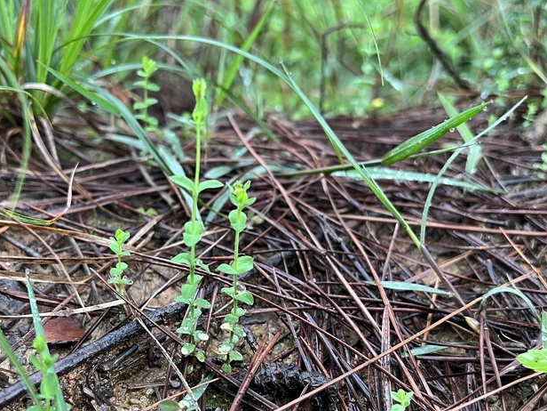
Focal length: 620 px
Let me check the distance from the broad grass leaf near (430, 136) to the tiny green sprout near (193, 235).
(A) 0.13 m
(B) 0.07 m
A

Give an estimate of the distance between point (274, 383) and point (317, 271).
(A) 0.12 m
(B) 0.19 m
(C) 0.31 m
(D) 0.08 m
D

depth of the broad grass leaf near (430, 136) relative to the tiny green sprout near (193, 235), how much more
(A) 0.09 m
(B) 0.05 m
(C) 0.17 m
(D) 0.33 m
B

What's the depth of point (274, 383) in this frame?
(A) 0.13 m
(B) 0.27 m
B

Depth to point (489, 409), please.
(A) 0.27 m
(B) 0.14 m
A

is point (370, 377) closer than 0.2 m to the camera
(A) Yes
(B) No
B

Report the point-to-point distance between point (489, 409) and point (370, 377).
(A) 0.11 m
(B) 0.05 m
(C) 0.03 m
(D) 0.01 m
B

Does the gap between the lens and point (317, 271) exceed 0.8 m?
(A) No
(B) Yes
A

